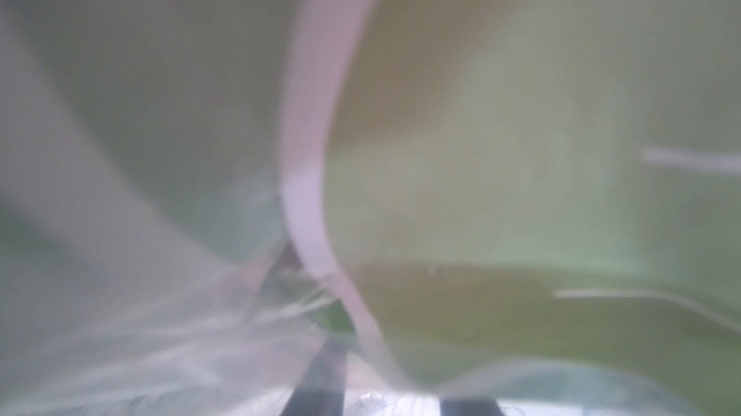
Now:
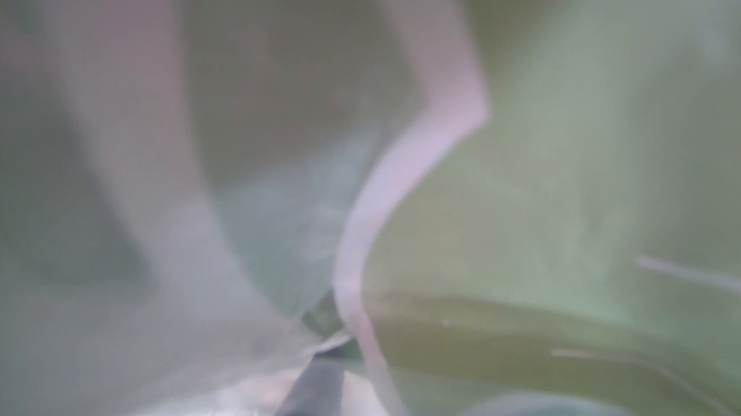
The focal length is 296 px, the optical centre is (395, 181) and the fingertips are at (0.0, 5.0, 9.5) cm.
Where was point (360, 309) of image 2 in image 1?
[335, 267]
